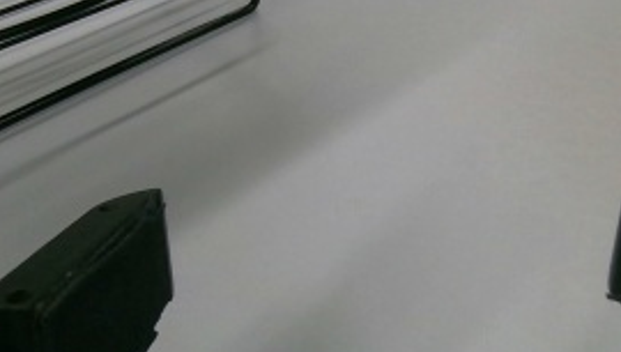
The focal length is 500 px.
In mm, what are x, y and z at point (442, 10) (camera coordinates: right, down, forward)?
(70, -87, 258)

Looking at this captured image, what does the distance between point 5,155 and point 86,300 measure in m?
0.153

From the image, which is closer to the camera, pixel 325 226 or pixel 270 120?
pixel 325 226

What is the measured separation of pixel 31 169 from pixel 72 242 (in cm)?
13.4

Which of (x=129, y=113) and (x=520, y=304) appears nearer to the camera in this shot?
(x=520, y=304)

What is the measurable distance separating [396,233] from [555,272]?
56 millimetres

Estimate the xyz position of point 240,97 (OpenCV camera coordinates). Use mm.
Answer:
(-29, -33, 215)

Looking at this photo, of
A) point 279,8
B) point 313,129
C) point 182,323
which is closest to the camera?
point 182,323

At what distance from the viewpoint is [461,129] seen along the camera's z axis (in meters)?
0.207

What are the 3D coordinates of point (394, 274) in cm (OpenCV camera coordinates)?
(2.8, 3.3, 16.6)

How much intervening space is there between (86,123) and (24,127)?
23 mm

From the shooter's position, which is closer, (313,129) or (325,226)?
(325,226)

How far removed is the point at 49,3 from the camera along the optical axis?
24.9 cm

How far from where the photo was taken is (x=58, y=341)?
63mm

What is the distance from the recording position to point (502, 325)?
15.6cm

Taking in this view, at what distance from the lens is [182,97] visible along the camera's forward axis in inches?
8.41

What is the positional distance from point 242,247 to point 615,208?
0.462ft

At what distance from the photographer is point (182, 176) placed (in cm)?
18.9

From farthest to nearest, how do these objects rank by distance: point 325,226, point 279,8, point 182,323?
point 279,8, point 325,226, point 182,323

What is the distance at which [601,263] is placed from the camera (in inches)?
6.69

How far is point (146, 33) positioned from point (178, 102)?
0.050m

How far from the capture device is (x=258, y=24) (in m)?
0.246

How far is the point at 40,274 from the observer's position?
67mm
